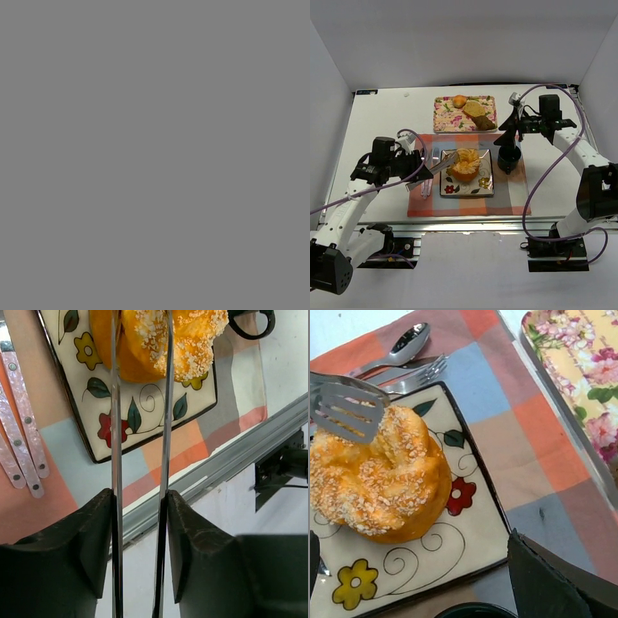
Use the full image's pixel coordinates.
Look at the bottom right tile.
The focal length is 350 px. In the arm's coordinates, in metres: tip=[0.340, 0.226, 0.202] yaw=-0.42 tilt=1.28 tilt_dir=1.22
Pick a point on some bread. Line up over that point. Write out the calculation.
Bread: at (380, 474)
Going straight down, the gripper lands at: (466, 594)
Gap right in the image ≈ -0.061 m
Gap up in the image ≈ 0.089 m
Image right, in the arm's axes = (cos(yaw), sin(yaw)) = (cos(-0.42), sin(-0.42)) = (0.913, -0.408)
Image up, in the arm's axes = (-sin(yaw), cos(yaw)) = (0.408, 0.913)
Move = gap right · image right + gap up · image up = -0.061 · (0.913, -0.408) + 0.089 · (0.408, 0.913) = (-0.019, 0.106) m
New position = tip + move = (0.340, 0.226) + (-0.019, 0.106) = (0.321, 0.332) m
Length of the move = √((-0.019)² + 0.106²) = 0.108 m
Lined up before the move (within 0.02 m)? 0.108 ≥ 0.02, so no
